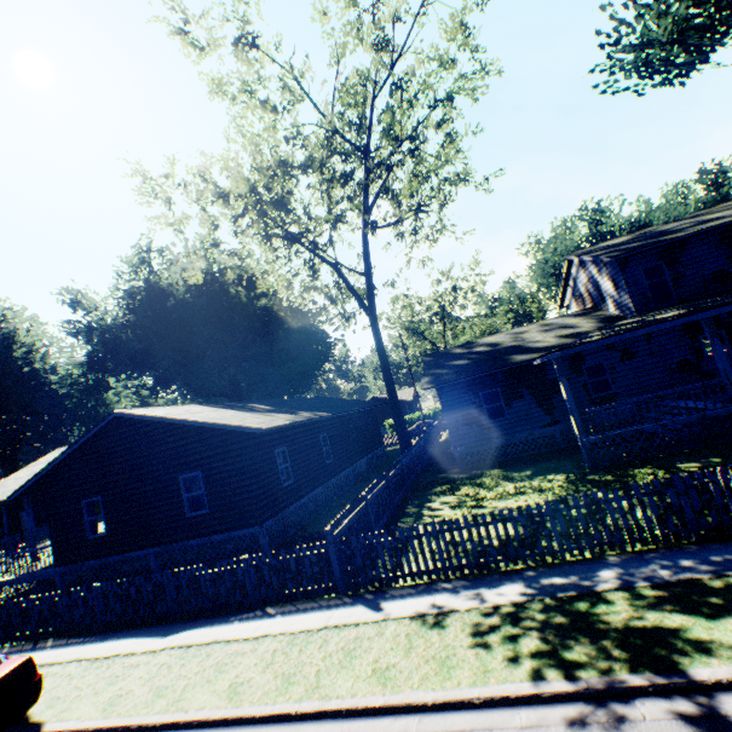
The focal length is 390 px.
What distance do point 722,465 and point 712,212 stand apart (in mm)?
16522

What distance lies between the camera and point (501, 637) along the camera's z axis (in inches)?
242

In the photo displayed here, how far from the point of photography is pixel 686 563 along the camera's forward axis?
674 cm

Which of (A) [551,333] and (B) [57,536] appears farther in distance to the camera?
(A) [551,333]

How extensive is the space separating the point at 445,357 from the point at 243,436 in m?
13.2

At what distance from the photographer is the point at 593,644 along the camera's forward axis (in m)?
5.45

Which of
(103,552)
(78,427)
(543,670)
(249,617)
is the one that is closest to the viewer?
(543,670)

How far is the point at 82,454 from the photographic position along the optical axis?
16.8 m

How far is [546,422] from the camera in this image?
62.3 feet

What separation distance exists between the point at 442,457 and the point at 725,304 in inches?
650

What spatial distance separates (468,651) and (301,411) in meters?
15.4

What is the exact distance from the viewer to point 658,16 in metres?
16.3

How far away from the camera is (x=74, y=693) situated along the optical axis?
797cm

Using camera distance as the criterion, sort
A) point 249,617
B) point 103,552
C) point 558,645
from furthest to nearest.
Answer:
point 103,552
point 249,617
point 558,645

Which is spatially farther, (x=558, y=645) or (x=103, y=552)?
(x=103, y=552)

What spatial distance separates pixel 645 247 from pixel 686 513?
552 inches

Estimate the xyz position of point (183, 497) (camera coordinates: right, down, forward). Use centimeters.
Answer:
(-713, 516, 1531)

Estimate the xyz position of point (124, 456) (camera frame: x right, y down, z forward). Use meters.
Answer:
(-9.98, 3.75, 16.19)

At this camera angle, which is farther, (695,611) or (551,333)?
(551,333)

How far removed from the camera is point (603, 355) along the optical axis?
726 inches

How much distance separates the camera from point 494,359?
1984cm

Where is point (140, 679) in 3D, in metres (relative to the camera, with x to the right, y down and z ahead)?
(-4.46, 6.23, 7.83)

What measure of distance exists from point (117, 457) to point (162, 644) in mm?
9443
